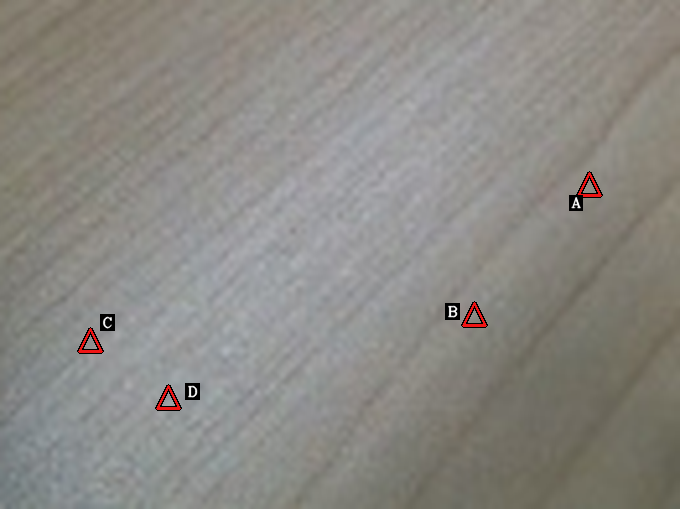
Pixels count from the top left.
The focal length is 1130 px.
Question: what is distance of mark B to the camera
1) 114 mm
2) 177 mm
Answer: 1

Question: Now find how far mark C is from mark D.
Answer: 9 mm

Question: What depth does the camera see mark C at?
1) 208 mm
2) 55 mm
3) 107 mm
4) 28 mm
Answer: 3

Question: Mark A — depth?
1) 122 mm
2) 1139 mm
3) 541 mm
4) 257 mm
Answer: 1

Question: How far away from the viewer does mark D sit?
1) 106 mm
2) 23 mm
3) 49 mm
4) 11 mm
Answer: 1

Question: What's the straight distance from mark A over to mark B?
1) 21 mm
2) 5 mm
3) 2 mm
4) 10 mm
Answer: 1

